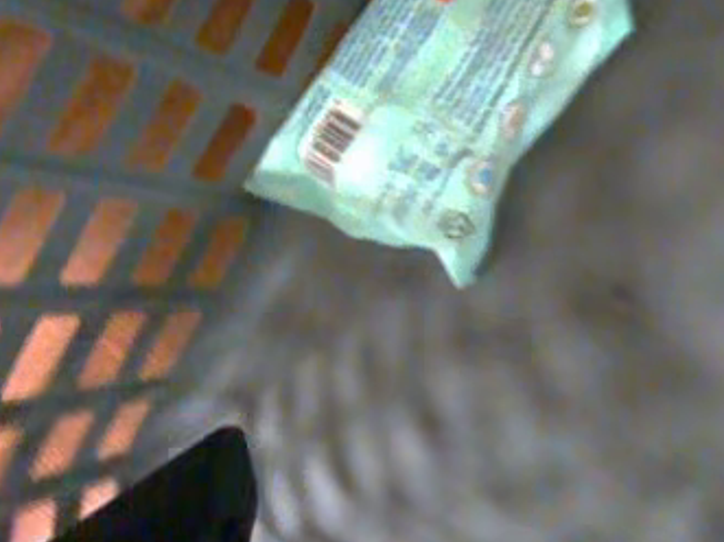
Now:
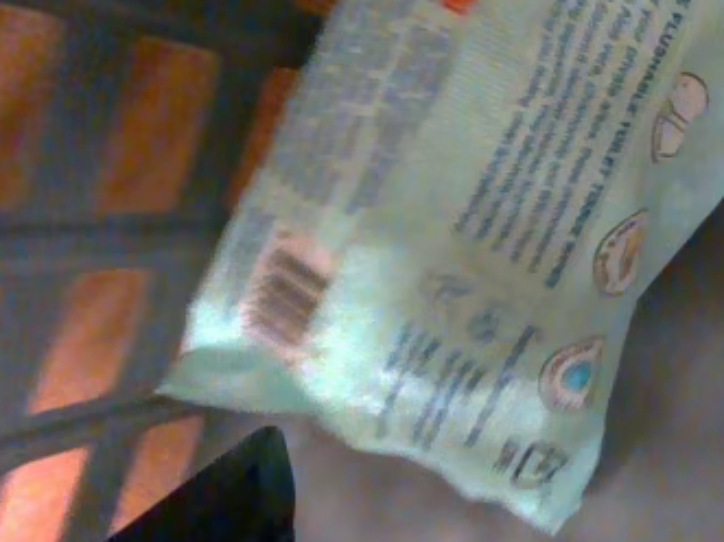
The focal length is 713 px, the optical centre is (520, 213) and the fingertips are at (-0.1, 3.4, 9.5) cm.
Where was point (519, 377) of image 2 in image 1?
[456, 173]
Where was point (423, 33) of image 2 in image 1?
[425, 8]
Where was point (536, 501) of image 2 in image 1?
[455, 252]
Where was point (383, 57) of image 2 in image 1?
[403, 17]
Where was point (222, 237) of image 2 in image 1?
[298, 100]
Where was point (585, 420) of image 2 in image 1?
[485, 205]
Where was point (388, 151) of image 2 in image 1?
[400, 63]
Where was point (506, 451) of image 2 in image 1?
[445, 215]
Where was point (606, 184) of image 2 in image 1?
[507, 83]
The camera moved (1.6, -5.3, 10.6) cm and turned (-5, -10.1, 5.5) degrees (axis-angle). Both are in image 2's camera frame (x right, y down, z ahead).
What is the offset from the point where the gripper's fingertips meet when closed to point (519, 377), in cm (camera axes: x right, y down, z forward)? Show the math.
Same point in image 1: (456, 173)
Lens distortion: small
Without the rotation = (456, 173) rotated by (5, 10.1, -5.5) degrees = (575, 110)
Disparity in y = 110 − 377 = -267 px
Pixels from centre = 110 − 213 = -103 px
Depth = (focal length × move down − pixels from centre × move ahead) ÷ disparity = (713 × (-5.3) − (-103) × 10.6) ÷ (-267) = (-3778.9 − (-1091.8)) ÷ (-267) = -2687.1 ÷ (-267) = 10.1 cm
Right of the camera = (x − centre x) × depth ÷ focal length = (519 − 520) × 10.1 ÷ 713 = 0.0 cm
Down from the camera = (y − centre y) × depth ÷ focal length = (377 − 213) × 10.1 ÷ 713 = 2.3 cm
Offset = (right, down, depth) − fingertips = (0.0, 2.3, 10.1) − (-0.1, 3.4, 9.5) = (0.1, -1.1, 0.6) cm
If I closed now, would that point be between the fingertips? maybe
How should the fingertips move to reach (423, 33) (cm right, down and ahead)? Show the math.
Same point in image 1: (425, 8)
Lens distortion: small
Without the rotation = (425, 8) rotated by (5, 10.1, -5.5) degrees = (528, -54)
Disparity in x = 528 − 423 = 105 px
Pixels from centre = 528 − 520 = 8 px
Depth = (focal length × move right − pixels from centre × move ahead) ÷ disparity = (713 × 1.6 − 8 × 10.6) ÷ 105 = (1140.8 − 84.8) ÷ 105 = 1056 ÷ 105 = 10.1 cm
Right of the camera = (x − centre x) × depth ÷ focal length = (423 − 520) × 10.1 ÷ 713 = -1.4 cm
Down from the camera = (y − centre y) × depth ÷ focal length = (33 − 213) × 10.1 ÷ 713 = -2.5 cm
Offset = (right, down, depth) − fingertips = (-1.4, -2.5, 10.1) − (-0.1, 3.4, 9.5) = (-1.3, -5.9, 0.6) cm
If I closed now, would that point be between the fingertips? no
